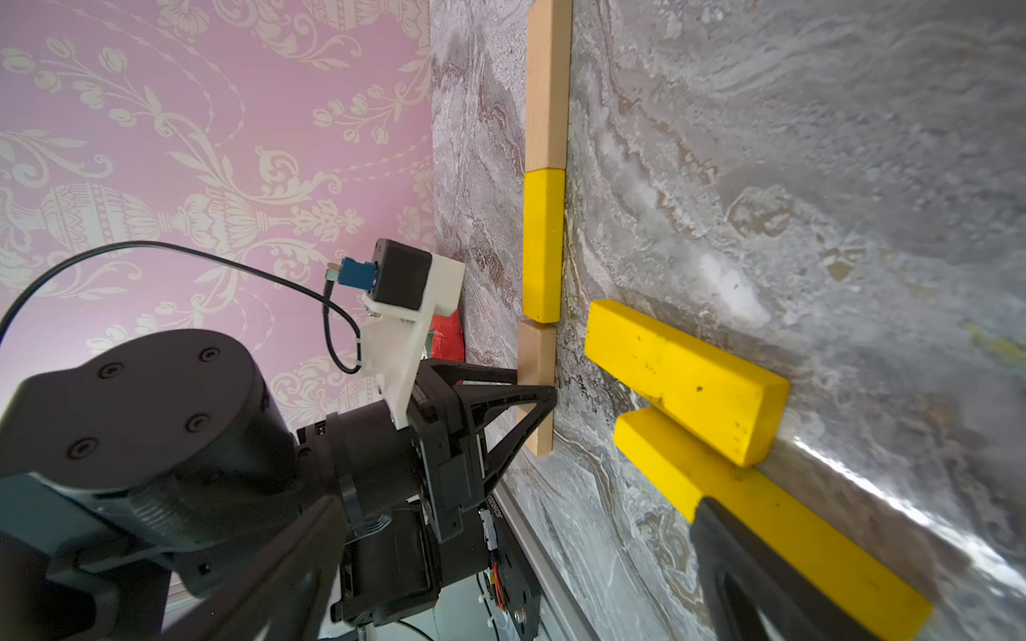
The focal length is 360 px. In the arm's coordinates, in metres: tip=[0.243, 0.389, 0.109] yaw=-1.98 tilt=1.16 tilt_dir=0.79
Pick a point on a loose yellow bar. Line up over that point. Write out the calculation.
Loose yellow bar: pixel (805, 533)
Spot straight below the gripper: (719, 455)
Error right in the picture: about 0.025 m
Error up in the picture: about -0.012 m
Picture right, in the arm's axes = (cos(yaw), sin(yaw)) = (cos(-1.98), sin(-1.98)) = (-0.398, -0.917)
Picture up, in the arm's axes = (-sin(yaw), cos(yaw)) = (0.917, -0.398)
Move = error right * picture right + error up * picture up = 0.025 * (-0.398, -0.917) + (-0.012) * (0.917, -0.398) = (-0.021, -0.018) m
Target = tip + move = (0.243, 0.389) + (-0.021, -0.018) = (0.222, 0.371) m
Distance to move = sqrt((-0.021)^2 + (-0.018)^2) = 0.028 m
Lined up before moving (within 0.02 m)? 0.028 >= 0.02, so no
